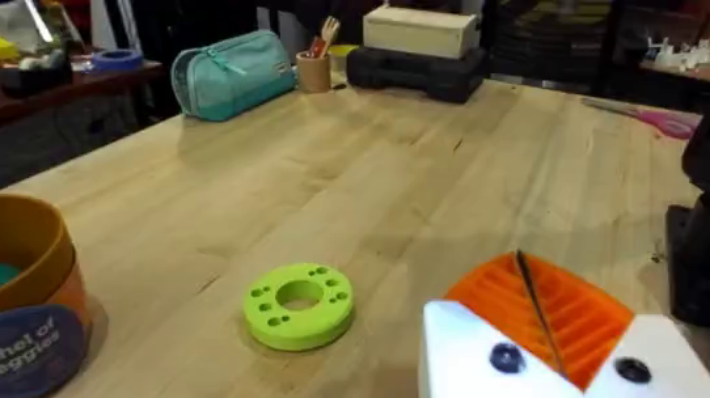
A gripper closing on the teal pouch near column 232, row 71 needs an opening of about 4.4 inches.
Measured from the camera, the teal pouch near column 232, row 71 is 28.8 inches away.
The distance from the wooden box near column 422, row 29 to the bucket near column 26, row 321 is 29.9 inches.
